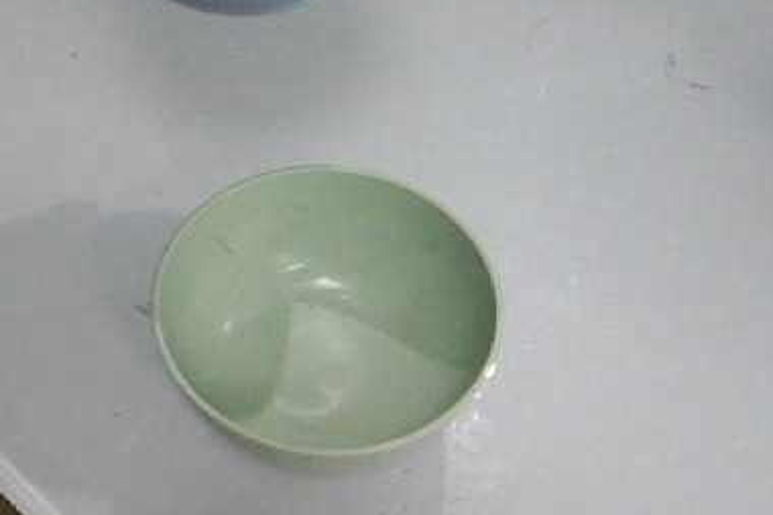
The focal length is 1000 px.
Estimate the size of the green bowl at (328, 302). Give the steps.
Physical size ≈ 12.7 cm
Edge pixels: (155, 312), (497, 312)
Size in pixels = 497 - 155 = 342 px
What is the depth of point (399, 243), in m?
0.415
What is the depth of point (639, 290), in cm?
46.3
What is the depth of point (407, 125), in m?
0.507
